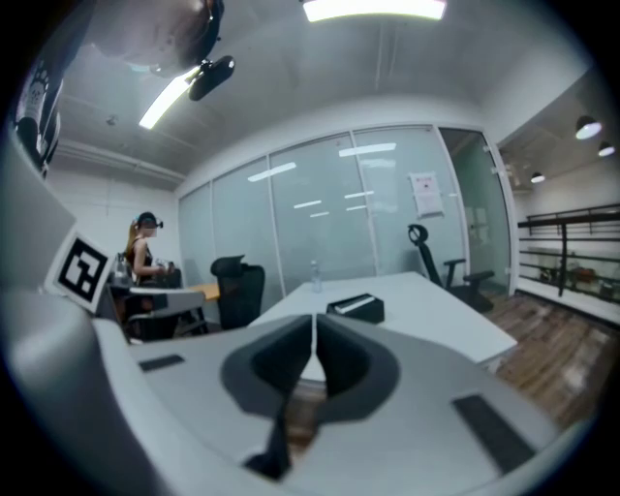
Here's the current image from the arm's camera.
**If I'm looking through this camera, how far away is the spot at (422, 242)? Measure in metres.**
0.92 m

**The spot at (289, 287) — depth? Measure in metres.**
1.70 m

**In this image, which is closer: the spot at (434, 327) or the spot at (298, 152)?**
the spot at (434, 327)

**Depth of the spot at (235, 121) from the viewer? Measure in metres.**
1.92 m

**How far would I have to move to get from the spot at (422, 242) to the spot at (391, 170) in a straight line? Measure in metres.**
0.93 m

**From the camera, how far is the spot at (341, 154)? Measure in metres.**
1.51 m

